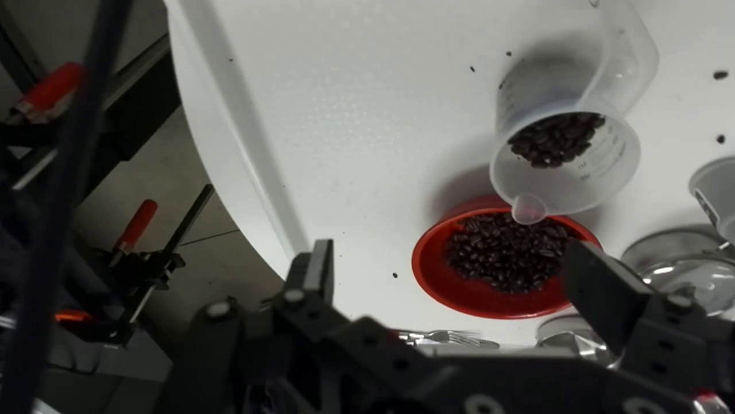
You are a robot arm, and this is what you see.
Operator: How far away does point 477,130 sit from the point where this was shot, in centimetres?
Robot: 34.6 centimetres
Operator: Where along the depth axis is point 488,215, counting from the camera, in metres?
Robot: 0.387 metres
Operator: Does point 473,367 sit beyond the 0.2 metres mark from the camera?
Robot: No
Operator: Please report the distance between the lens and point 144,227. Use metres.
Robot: 0.596 metres
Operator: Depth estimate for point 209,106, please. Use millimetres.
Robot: 374 millimetres
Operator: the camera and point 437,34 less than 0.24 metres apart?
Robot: No
